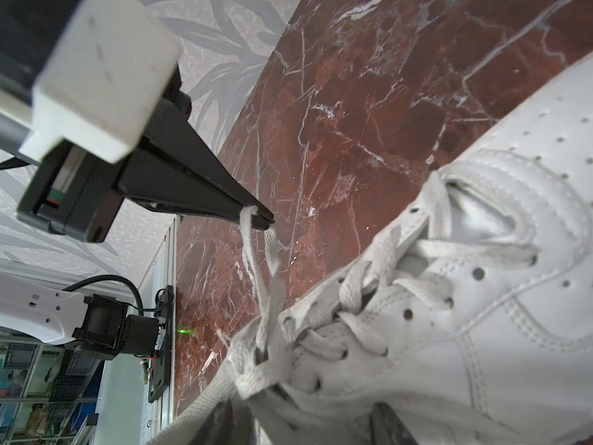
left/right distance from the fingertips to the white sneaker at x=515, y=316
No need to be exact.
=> Right 7 centimeters.
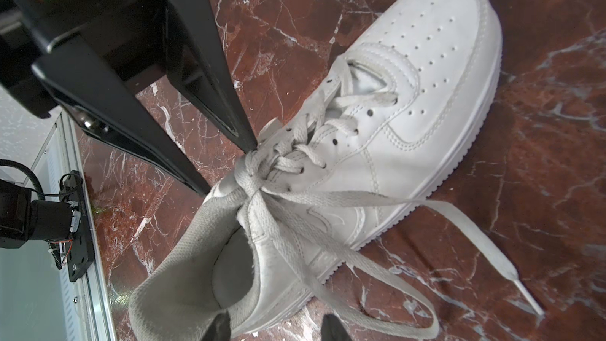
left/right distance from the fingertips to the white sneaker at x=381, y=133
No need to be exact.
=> Right 6 centimeters.
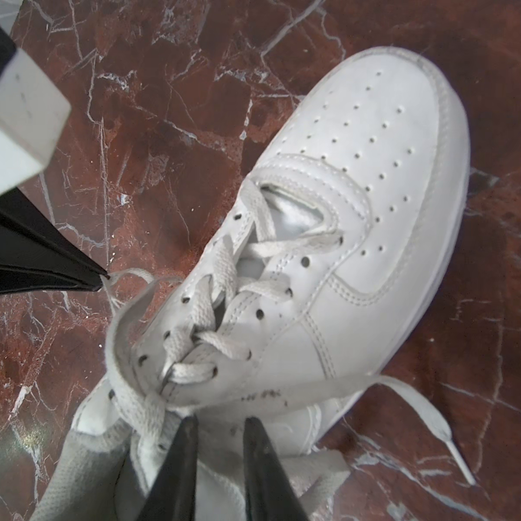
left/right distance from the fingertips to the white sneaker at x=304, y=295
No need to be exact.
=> Right 3 centimeters.
